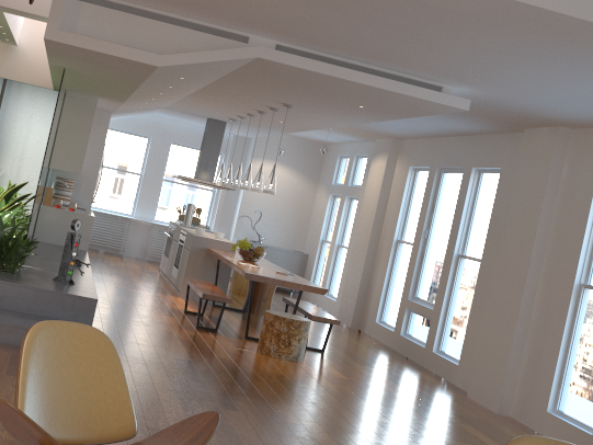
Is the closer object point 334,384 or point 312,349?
point 334,384

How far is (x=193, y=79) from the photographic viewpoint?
9.20m

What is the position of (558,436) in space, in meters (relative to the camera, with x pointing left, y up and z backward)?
(-2.17, -1.77, -8.19)

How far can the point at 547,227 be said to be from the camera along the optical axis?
901cm

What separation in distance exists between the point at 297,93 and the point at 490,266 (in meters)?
2.70

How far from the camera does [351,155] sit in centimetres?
1579

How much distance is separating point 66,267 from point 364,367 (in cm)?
334

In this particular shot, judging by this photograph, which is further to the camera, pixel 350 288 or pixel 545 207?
pixel 350 288

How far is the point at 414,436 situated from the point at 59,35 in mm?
3954

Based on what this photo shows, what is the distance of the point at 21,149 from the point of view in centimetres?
1245

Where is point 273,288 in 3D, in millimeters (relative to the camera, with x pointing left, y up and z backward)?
(301, -860, -12678)

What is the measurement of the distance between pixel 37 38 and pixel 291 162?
6.03 metres

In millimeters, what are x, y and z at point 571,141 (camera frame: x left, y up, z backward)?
(-2524, 742, -8966)

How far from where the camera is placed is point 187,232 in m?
13.1

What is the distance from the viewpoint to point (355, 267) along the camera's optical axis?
13.9 metres

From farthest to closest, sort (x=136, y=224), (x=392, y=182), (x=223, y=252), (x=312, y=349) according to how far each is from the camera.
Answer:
(x=136, y=224)
(x=392, y=182)
(x=223, y=252)
(x=312, y=349)

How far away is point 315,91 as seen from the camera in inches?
350

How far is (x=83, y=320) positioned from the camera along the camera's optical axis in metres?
7.85

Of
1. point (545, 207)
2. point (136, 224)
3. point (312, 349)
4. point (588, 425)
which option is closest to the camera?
point (588, 425)

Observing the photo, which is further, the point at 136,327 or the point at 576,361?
the point at 136,327

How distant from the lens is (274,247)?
16.9 metres

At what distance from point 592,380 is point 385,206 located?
19.4 feet

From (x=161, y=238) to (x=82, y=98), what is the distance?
5616 mm
